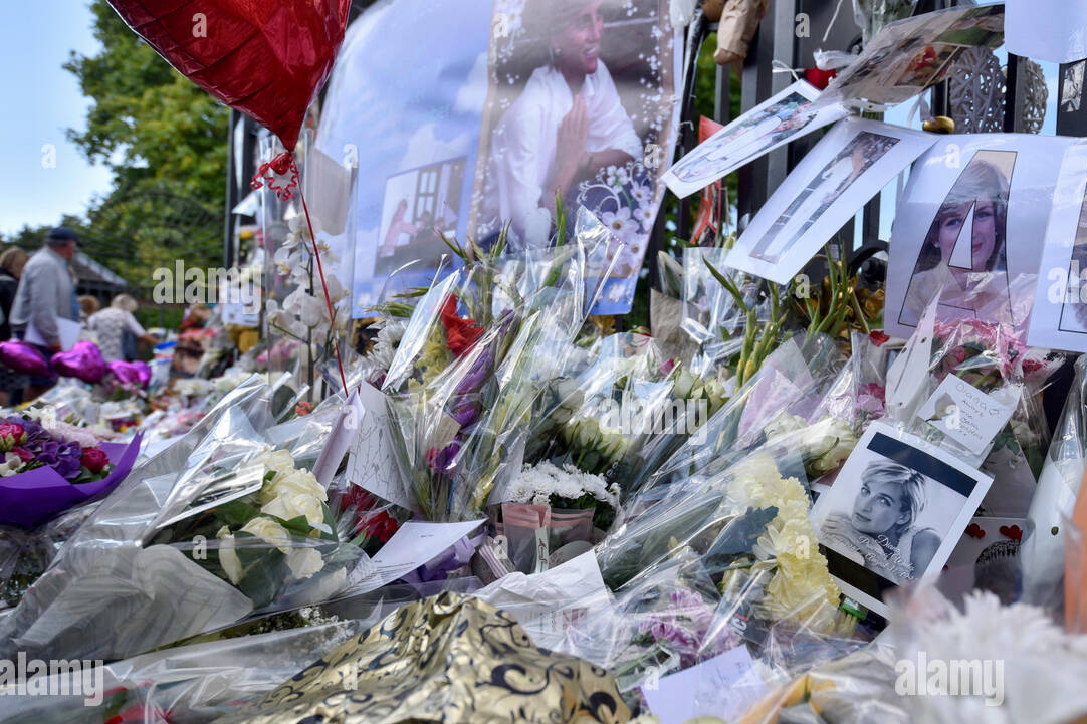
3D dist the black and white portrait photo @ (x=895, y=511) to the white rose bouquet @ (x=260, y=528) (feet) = 2.7
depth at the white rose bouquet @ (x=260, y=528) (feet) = 4.5
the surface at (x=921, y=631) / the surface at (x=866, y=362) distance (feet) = 3.4
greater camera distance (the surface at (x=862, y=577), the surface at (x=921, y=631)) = surface at (x=862, y=577)
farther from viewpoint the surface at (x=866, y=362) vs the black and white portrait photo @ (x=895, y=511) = surface at (x=866, y=362)
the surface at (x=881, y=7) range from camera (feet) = 7.0
